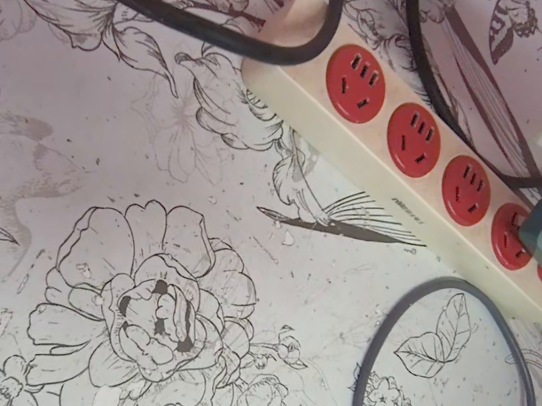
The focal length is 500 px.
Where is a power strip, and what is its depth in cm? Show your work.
Pixel: (341, 96)
Opposite edges: (388, 206), (454, 132)
Span in the image = √((454 − 388)² + (206 − 132)²) = 99 px
Actual span ≈ 5.2 cm
Distance = focal length × actual span / span in the image = 500 × 5.2 / 99 = 26.3 cm
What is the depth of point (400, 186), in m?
0.26
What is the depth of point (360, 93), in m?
0.25
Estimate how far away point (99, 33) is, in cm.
22.9
